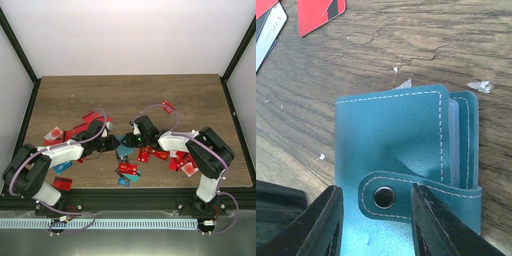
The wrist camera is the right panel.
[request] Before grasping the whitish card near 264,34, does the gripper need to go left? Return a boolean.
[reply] True
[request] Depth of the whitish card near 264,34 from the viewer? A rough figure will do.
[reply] 223 mm
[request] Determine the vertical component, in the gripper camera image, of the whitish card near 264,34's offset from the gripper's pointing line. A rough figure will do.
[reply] 53 mm up
